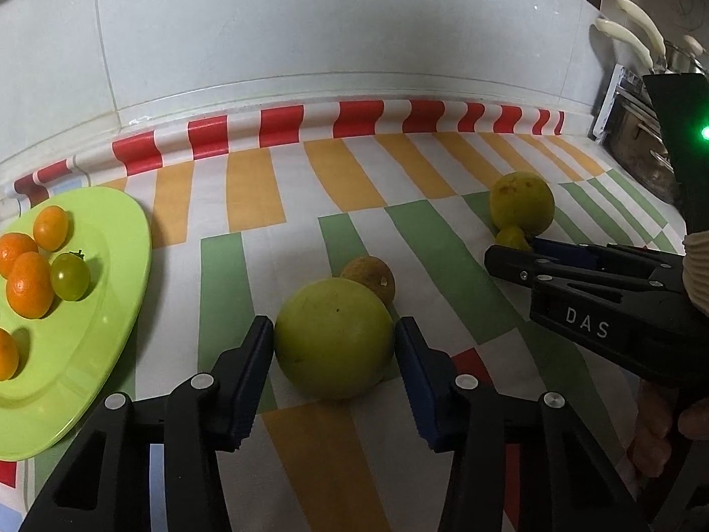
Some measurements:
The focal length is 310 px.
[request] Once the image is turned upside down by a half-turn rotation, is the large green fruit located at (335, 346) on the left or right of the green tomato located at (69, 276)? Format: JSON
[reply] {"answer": "left"}
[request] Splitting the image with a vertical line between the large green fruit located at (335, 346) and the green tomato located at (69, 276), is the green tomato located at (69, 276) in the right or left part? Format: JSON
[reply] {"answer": "left"}
